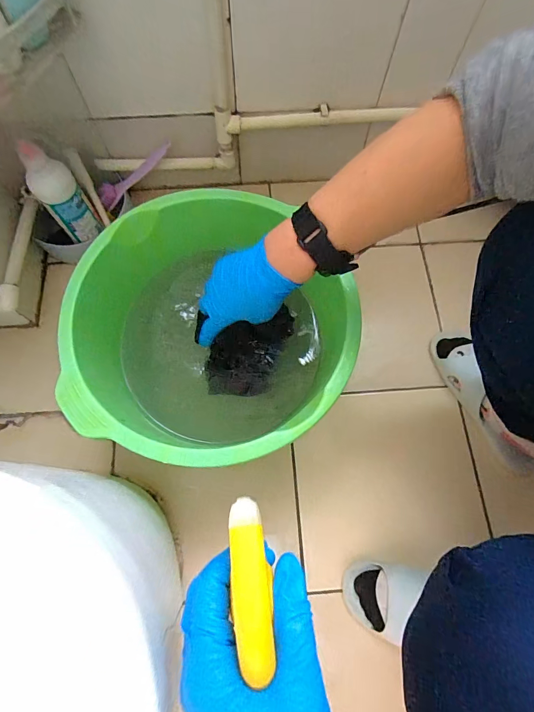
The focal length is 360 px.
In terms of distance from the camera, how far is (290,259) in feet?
1.092

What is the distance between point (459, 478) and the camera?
0.612 metres

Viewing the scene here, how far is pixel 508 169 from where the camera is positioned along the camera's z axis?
24.5 centimetres

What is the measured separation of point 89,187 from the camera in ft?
2.175

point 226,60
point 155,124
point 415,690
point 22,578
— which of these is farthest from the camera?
point 155,124

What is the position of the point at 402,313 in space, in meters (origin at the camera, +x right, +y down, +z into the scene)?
(0.256, -0.080, 0.669)

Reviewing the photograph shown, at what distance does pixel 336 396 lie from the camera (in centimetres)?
40.6

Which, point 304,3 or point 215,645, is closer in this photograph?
point 215,645

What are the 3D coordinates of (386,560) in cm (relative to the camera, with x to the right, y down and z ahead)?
(18.9, 32.4, 56.3)

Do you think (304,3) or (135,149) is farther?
(135,149)

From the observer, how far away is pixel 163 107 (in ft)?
1.989

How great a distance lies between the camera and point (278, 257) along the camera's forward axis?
337 millimetres

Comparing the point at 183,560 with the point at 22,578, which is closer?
the point at 22,578

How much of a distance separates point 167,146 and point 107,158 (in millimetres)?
114

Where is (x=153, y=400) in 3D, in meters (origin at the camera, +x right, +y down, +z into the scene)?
(-0.168, 0.065, 0.525)

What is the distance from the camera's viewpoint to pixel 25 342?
65.6 centimetres

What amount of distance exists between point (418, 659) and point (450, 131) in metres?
0.410

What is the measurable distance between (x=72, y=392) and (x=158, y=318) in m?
0.182

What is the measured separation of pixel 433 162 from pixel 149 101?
53.7cm

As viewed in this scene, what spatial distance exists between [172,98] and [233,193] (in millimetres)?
256

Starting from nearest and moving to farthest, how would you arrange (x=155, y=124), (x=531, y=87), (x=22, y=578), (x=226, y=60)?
(x=531, y=87) < (x=22, y=578) < (x=226, y=60) < (x=155, y=124)

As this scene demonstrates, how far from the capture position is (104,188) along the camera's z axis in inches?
26.35

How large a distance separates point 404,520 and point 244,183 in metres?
0.722
